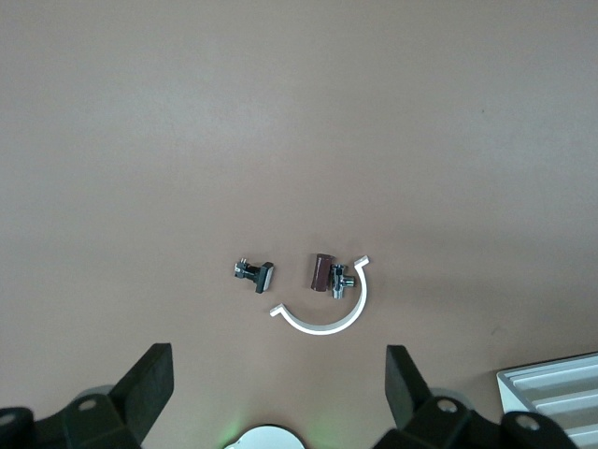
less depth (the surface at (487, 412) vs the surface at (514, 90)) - the surface at (514, 90)
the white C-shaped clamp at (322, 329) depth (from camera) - 652 millimeters
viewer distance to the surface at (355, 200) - 622 millimeters
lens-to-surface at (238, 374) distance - 689 millimeters
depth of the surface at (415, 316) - 652 millimeters
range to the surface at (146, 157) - 627 millimeters
